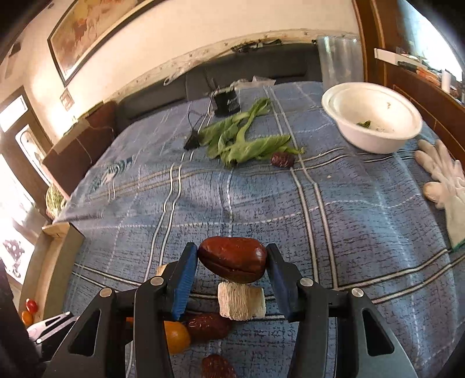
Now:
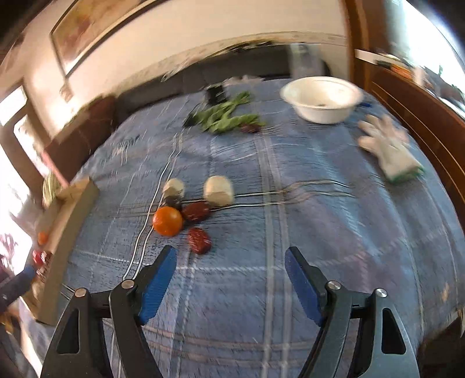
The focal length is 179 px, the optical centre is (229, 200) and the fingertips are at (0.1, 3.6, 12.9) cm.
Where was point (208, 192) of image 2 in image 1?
[229, 301]
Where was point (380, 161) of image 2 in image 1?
[448, 221]
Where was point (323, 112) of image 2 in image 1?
[383, 142]
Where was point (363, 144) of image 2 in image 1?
[429, 192]
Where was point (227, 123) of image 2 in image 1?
[246, 149]
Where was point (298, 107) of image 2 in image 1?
[343, 126]
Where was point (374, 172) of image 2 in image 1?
[445, 244]
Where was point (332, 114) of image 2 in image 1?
[392, 143]
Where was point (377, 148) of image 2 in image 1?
[444, 200]
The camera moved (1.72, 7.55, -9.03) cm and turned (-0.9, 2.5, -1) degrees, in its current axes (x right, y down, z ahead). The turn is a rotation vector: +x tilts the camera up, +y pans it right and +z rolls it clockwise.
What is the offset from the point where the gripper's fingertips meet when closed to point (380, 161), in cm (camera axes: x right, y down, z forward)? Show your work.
Same point in image 1: (448, 221)
Lens distortion: too large to triangulate
Depth by eye ≈ 17.2 cm
Right of the camera ≈ 20.4 cm
Down from the camera ≈ -5.3 cm
Offset = (right, down, depth) - fingertips = (20.4, -5.3, 17.2) - (0.1, 3.6, 12.9) = (20.3, -8.9, 4.3) cm
Would the fingertips close on that exact spot? no
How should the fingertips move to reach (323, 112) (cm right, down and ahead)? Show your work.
Same point in image 1: (383, 142)
Lens distortion: too large to triangulate
Depth by eye ≈ 23.3 cm
Right of the camera ≈ 15.0 cm
Down from the camera ≈ -14.1 cm
Offset = (right, down, depth) - fingertips = (15.0, -14.1, 23.3) - (0.1, 3.6, 12.9) = (14.9, -17.7, 10.4) cm
Would the fingertips close on that exact spot? no
